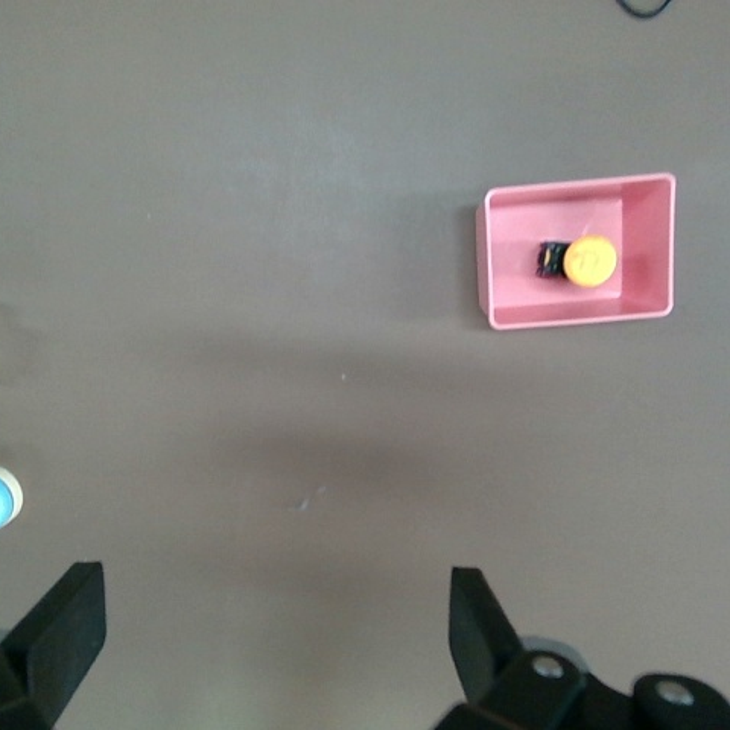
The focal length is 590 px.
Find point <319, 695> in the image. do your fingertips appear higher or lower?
higher
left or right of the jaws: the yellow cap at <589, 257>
right
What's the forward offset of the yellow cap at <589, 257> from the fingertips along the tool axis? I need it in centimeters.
29.3
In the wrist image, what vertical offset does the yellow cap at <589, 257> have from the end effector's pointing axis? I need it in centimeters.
up 11.0
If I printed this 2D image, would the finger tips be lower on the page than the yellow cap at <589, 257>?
yes
